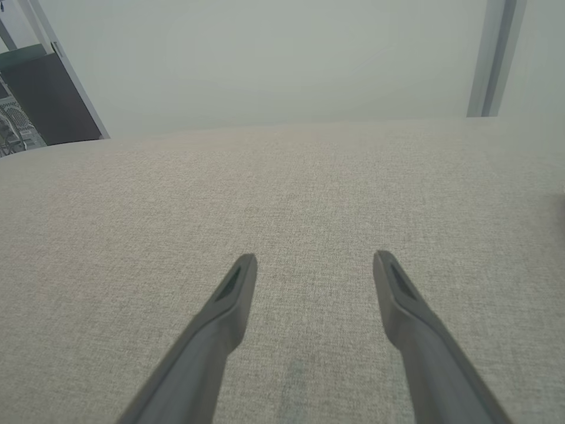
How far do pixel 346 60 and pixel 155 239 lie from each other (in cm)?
58.0

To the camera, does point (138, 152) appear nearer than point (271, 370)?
No

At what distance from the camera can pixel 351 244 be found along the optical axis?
187 mm

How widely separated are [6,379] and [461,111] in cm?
78.4

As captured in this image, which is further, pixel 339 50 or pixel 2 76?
pixel 2 76

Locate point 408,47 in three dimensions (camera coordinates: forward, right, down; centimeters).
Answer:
(58.6, 25.5, -33.3)

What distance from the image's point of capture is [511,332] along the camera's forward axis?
12.4cm

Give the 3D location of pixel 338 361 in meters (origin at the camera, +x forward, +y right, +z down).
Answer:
(0.131, 0.026, 0.071)

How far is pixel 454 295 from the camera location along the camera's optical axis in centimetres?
14.5

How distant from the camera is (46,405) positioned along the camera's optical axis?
147 millimetres

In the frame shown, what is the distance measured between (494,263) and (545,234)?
0.158ft

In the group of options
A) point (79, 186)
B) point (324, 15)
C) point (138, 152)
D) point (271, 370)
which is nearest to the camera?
point (271, 370)

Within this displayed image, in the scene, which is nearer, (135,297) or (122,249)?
(135,297)

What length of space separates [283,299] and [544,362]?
12.9 centimetres

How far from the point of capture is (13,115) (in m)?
1.345

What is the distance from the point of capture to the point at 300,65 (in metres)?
0.665

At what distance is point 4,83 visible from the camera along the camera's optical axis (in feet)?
4.113

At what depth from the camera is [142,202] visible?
0.276 meters

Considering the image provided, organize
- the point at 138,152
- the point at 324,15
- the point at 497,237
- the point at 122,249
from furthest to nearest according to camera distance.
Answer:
1. the point at 324,15
2. the point at 138,152
3. the point at 122,249
4. the point at 497,237

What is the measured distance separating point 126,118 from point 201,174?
0.712 metres

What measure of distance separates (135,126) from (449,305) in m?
0.946

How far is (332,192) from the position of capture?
9.38 inches

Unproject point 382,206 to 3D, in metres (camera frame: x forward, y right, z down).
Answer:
(0.212, 0.074, -0.004)
